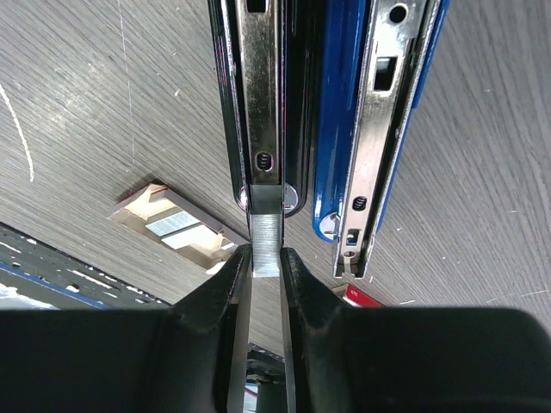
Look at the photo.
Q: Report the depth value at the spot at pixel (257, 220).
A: 13.2cm
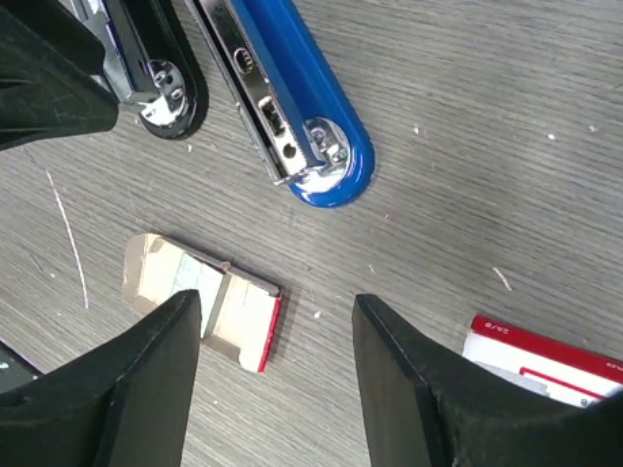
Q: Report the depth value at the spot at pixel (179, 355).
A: 11.9cm
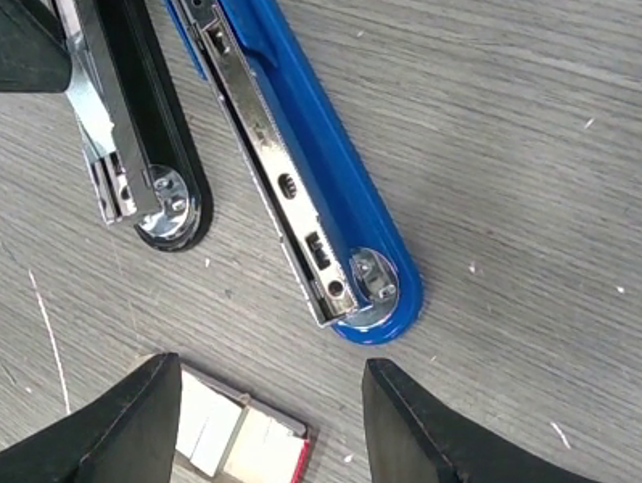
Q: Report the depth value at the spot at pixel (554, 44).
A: 20.1cm
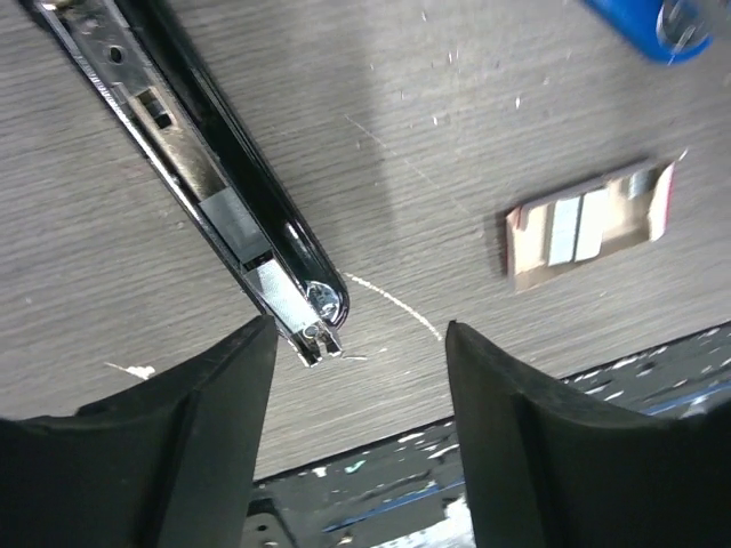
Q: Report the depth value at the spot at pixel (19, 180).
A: 14.9cm
